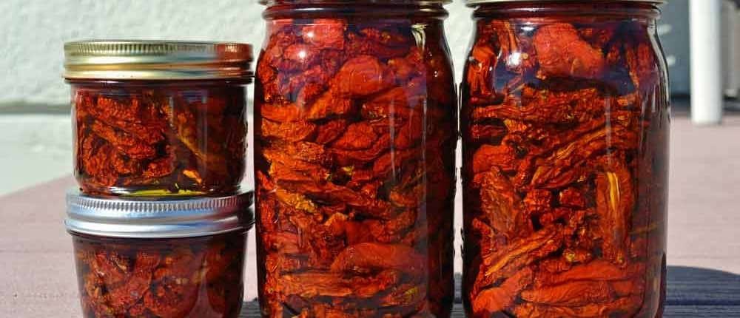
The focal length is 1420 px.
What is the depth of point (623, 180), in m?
0.666
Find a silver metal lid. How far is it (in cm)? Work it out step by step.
Pixel: (157, 216)
Edges: (67, 216), (252, 216)
Apparent size = 252 − 67 = 185 px
True size ≈ 9.1 cm
Distance from the camera = focal length × true size ÷ apparent size = 1420 × 9.1 ÷ 185 = 69.8 cm
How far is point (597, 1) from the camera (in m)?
0.652
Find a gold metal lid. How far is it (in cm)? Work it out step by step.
Pixel: (156, 61)
Edges: (64, 59), (251, 61)
Apparent size = √((251 − 64)² + (61 − 59)²) = 187 px
True size ≈ 8.9 cm
Distance from the camera = focal length × true size ÷ apparent size = 1420 × 8.9 ÷ 187 = 67.6 cm
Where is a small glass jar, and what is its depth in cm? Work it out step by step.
Pixel: (159, 116)
Edges: (73, 109), (245, 125)
Apparent size = √((245 − 73)² + (125 − 109)²) = 173 px
True size ≈ 8.3 cm
Distance from the camera = focal length × true size ÷ apparent size = 1420 × 8.3 ÷ 173 = 68.1 cm
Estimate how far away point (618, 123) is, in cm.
66.0
